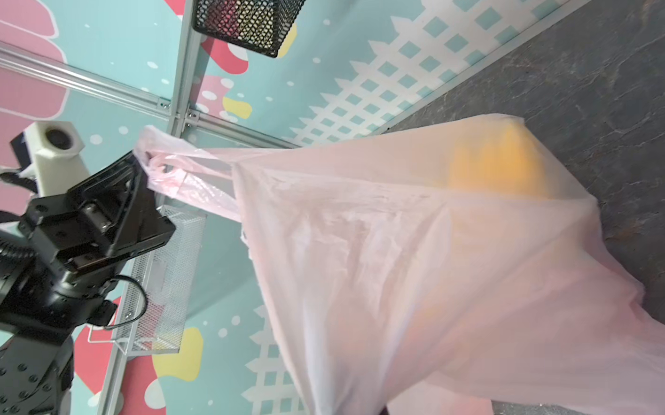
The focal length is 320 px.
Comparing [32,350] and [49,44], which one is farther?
[49,44]

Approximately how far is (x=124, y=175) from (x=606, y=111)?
498mm

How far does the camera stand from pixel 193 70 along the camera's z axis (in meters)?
0.626

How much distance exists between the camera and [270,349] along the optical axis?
2.698ft

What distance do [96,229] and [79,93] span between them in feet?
1.991

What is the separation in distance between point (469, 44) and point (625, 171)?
1.018ft

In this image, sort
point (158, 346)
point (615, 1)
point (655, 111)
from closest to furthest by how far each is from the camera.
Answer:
point (655, 111)
point (615, 1)
point (158, 346)

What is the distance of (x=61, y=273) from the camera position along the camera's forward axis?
0.274 m

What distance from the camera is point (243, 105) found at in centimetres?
77.5

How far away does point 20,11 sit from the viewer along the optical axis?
0.590 m

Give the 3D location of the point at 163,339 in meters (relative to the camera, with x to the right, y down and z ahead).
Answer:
(-0.306, 0.226, 0.605)

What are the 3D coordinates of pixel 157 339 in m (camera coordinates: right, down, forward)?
(-0.313, 0.224, 0.599)

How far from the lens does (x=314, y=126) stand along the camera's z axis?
81.7cm

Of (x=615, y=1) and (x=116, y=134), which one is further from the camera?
(x=116, y=134)

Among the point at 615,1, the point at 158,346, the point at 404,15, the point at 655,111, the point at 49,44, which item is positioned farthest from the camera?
the point at 49,44

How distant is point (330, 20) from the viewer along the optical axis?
0.512m

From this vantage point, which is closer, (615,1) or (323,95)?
(615,1)

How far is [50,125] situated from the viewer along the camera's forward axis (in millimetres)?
314

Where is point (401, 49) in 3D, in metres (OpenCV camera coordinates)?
(0.122, -0.258, 0.542)

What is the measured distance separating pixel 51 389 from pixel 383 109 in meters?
0.657

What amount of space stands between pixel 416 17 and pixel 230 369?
31.17 inches

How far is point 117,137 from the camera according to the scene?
74.8 cm

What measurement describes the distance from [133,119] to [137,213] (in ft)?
1.920
